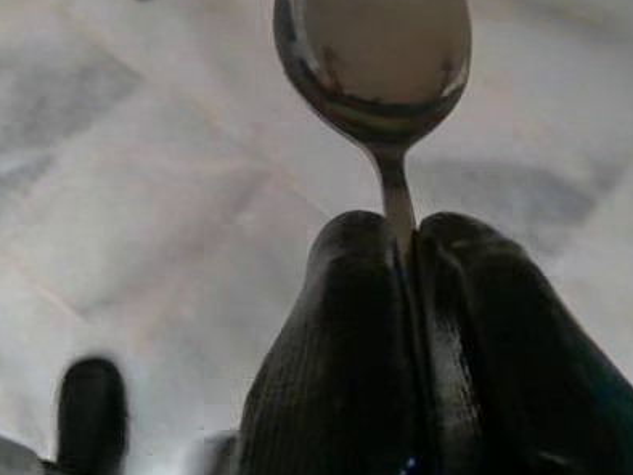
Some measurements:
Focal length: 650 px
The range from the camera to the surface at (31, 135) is 71.3 cm.
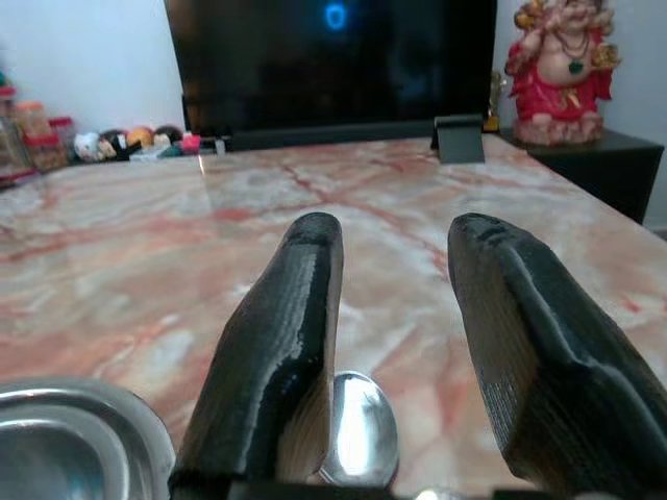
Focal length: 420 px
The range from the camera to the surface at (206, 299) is 33.3 cm.
